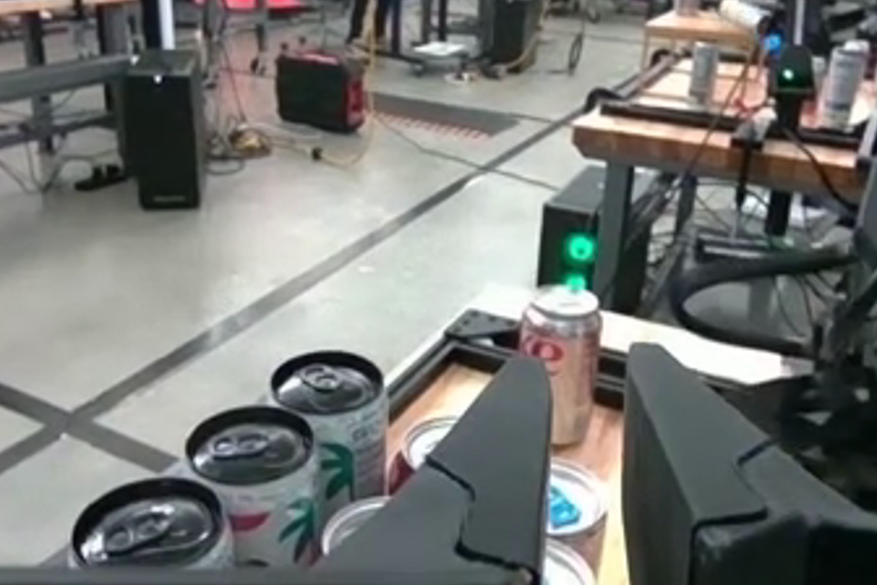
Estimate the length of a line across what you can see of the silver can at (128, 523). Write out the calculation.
True size ≈ 5.4 cm
Edge pixels: (74, 523), (225, 523)
Size in pixels = 225 - 74 = 151 px
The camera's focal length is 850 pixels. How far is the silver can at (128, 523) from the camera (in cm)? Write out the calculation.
Depth = focal length × true size / size in pixels = 850 × 5.4 / 151 = 30.4 cm
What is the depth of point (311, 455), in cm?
35.8
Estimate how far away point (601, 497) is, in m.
0.37
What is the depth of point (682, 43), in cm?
214.2
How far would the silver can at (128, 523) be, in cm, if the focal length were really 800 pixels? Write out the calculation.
Depth = focal length × true size / size in pixels = 800 × 5.4 / 151 = 28.6 cm
